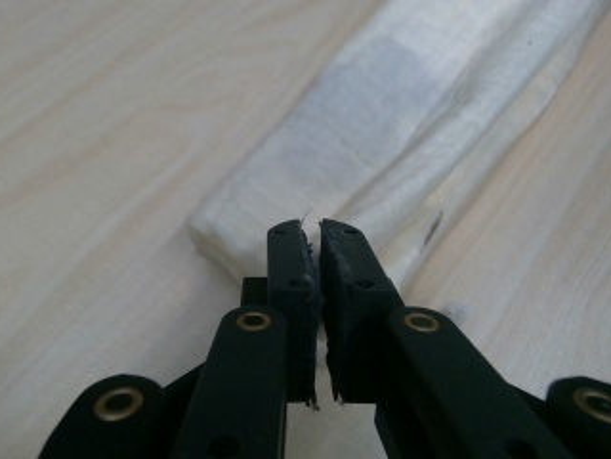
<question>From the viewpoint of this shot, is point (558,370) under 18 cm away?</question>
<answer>yes</answer>
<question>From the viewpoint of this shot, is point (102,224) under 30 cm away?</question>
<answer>yes</answer>
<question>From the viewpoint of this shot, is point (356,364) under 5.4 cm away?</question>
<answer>no</answer>
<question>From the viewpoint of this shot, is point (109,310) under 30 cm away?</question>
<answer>yes</answer>
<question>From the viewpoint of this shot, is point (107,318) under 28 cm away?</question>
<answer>yes</answer>
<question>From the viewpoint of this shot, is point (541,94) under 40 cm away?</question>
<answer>yes</answer>
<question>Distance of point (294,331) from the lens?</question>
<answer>About 7.8 cm.</answer>
